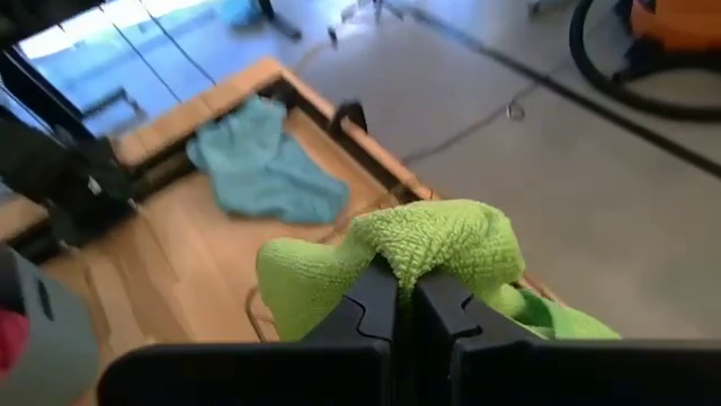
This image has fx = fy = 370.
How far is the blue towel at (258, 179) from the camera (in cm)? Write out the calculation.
Real size ≈ 15.8 cm
Endpoints: (223, 208), (301, 147)
Apparent size = √((301 − 223)² + (208 − 147)²) = 99 px
Depth = focal length × real size ÷ apparent size = 370 × 15.8 ÷ 99 = 59.1 cm
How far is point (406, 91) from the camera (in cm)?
195.3
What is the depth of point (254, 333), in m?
0.453
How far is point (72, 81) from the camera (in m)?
2.424
